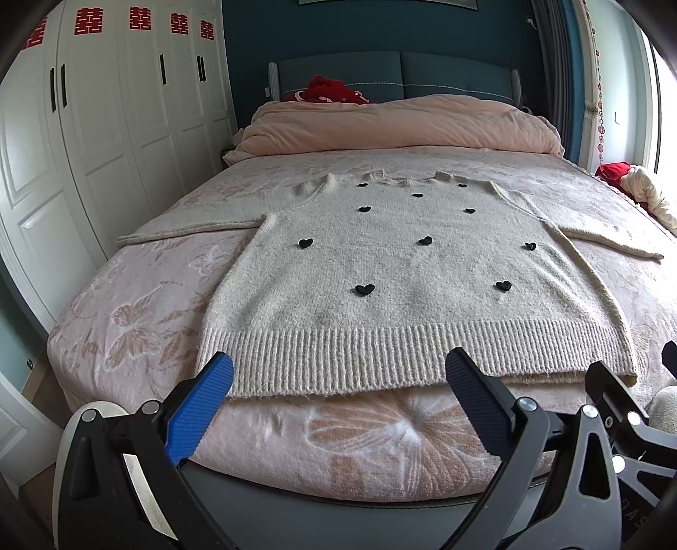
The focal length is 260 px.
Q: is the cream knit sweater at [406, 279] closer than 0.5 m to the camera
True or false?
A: true
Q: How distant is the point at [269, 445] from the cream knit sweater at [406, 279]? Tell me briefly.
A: Close to 0.208 m.
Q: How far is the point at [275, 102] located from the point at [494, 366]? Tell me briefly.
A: Close to 1.613 m.
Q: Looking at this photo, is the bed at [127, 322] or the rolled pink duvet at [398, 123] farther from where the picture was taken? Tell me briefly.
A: The rolled pink duvet is the more distant one.
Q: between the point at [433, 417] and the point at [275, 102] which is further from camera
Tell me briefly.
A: The point at [275, 102], by depth.
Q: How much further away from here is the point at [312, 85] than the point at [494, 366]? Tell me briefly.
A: It's 1.030 m deeper.
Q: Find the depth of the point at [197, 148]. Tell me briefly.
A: Somewhere near 1.476 m.
